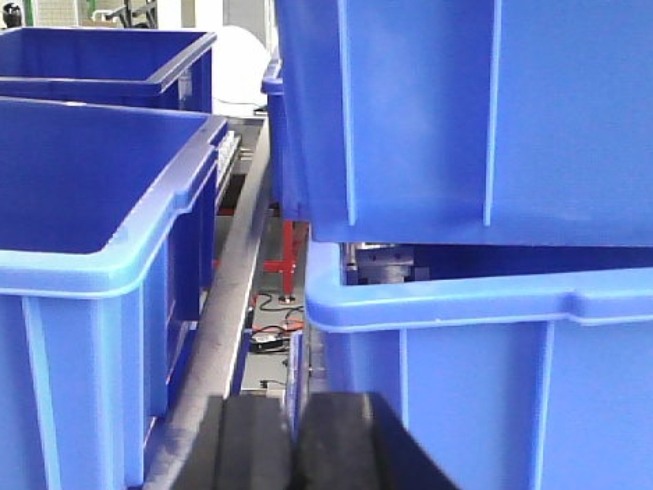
In this picture, how far from the camera is point (16, 142)?
(A) 45.5 inches
(B) 23.3 inches
(C) 6.1 inches
(D) 11.9 inches
(B)
In this picture, how far from the camera is point (556, 178)?
(A) 13.4 inches
(B) 26.0 inches
(A)
In this picture, how far from the camera is the stacked bins located at (510, 81)?
(A) 19.4 inches
(B) 30.4 inches
(C) 7.9 inches
(D) 12.4 inches
(D)
In this picture, how far from the camera is point (295, 123)?
(A) 2.4 inches
(B) 4.3 inches
(C) 7.6 inches
(D) 13.5 inches
(D)
In this picture, how far from the camera is point (570, 373)?
(A) 13.0 inches
(B) 3.7 inches
(C) 2.0 inches
(D) 7.0 inches
(A)
In this picture, how far from the camera is point (520, 330)?
(A) 7.8 inches
(B) 4.9 inches
(C) 3.0 inches
(D) 12.5 inches
(D)
